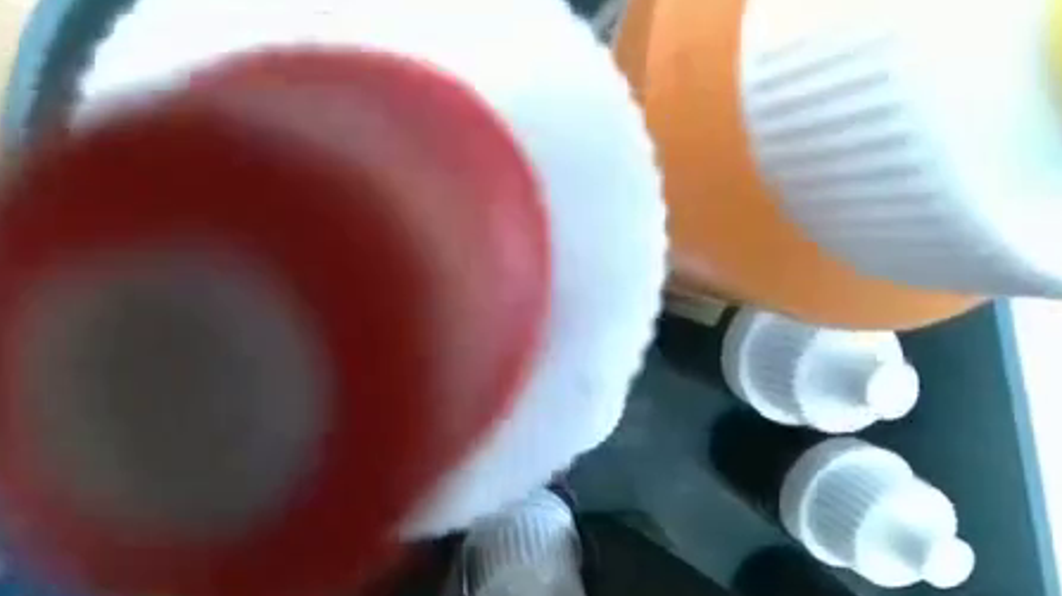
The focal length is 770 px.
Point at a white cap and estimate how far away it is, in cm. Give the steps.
Position in the image: (868, 514)
Edges: (858, 571), (905, 462)
Apparent size = √((905 − 858)² + (571 − 462)²) = 119 px
True size ≈ 1.6 cm
Depth = focal length × true size / apparent size = 770 × 1.6 / 119 = 10.4 cm
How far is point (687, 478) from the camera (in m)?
0.138
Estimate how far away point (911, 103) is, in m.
0.033
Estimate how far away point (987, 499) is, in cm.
10.6
